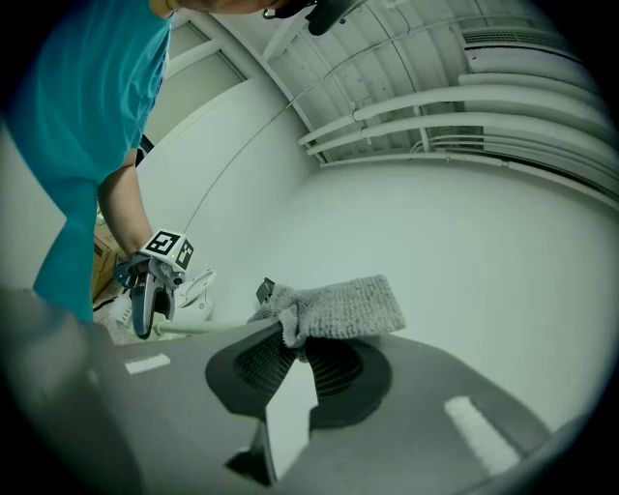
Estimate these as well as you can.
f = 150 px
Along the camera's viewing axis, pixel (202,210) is 140 cm out.
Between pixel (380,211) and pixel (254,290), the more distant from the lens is pixel (254,290).
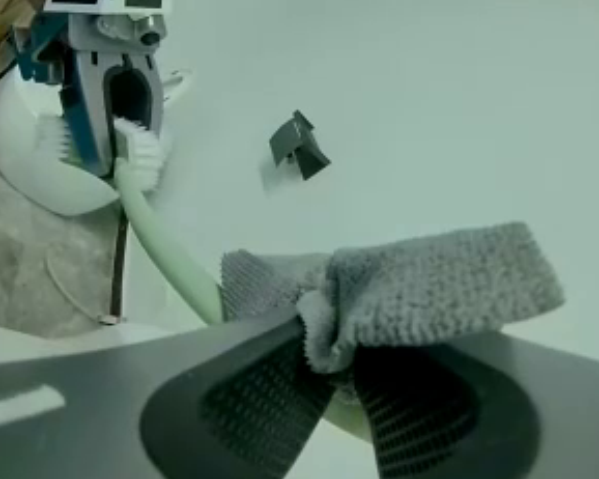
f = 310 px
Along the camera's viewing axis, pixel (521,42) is 62 cm out.
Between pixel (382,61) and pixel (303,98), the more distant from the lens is pixel (303,98).
